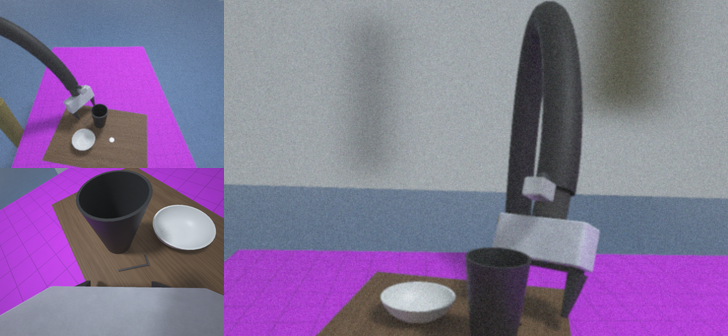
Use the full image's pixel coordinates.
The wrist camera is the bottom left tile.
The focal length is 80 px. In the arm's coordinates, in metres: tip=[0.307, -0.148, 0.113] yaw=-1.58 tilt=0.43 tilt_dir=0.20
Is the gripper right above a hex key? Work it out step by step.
Hex key: at (137, 266)
Spot straight below the gripper: (121, 284)
Error right in the image ≈ 0.030 m
Error up in the image ≈ 0.029 m
Image right, in the arm's axes = (cos(yaw), sin(yaw)) = (cos(-1.58), sin(-1.58)) = (-0.009, -1.000)
Image up, in the arm's axes = (-sin(yaw), cos(yaw)) = (1.000, -0.009)
Move = error right × image right + error up × image up = 0.030 × (-0.009, -1.000) + 0.029 × (1.000, -0.009) = (0.029, -0.030) m
New position = tip + move = (0.307, -0.148) + (0.029, -0.030) = (0.336, -0.178) m
Length of the move = √(0.029² + (-0.030)²) = 0.042 m
Lined up (within 0.02 m)? 0.042 ≥ 0.02, so no
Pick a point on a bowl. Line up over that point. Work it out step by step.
Bowl: at (183, 227)
Spot straight below the gripper: (121, 284)
Error right in the image ≈ 0.127 m
Error up in the image ≈ 0.105 m
Image right, in the arm's axes = (cos(yaw), sin(yaw)) = (cos(-1.58), sin(-1.58)) = (-0.009, -1.000)
Image up, in the arm's axes = (-sin(yaw), cos(yaw)) = (1.000, -0.009)
Move = error right × image right + error up × image up = 0.127 × (-0.009, -1.000) + 0.105 × (1.000, -0.009) = (0.104, -0.128) m
New position = tip + move = (0.307, -0.148) + (0.104, -0.128) = (0.411, -0.276) m
Length of the move = √(0.104² + (-0.128)²) = 0.165 m
Lined up already (within 0.02 m)? 0.165 ≥ 0.02, so no
